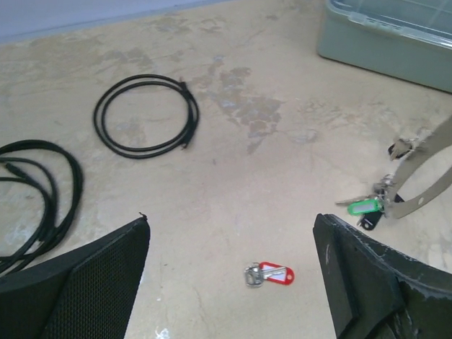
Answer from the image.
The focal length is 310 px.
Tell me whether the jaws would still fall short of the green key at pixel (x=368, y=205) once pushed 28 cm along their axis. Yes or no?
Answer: no
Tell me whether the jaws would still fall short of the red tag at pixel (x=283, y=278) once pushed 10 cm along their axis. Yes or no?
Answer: no
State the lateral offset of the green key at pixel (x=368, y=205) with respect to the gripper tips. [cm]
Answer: 17 cm to the right
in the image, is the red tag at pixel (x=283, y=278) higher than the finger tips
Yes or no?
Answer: no
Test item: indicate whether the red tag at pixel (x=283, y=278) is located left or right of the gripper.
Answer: right
